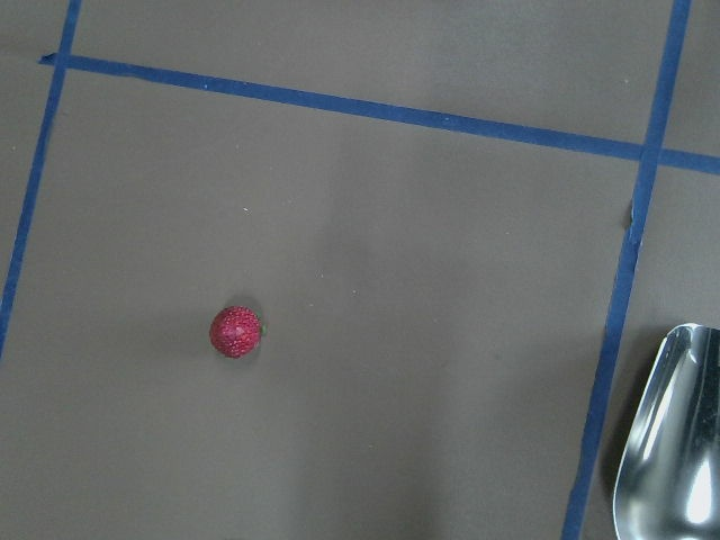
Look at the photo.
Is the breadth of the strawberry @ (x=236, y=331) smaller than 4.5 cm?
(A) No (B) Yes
B
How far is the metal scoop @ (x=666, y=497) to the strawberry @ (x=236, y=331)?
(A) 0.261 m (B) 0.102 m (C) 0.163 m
A
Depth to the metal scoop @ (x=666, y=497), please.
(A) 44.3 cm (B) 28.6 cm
B
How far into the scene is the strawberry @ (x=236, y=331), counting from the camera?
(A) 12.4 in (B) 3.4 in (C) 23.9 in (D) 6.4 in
A
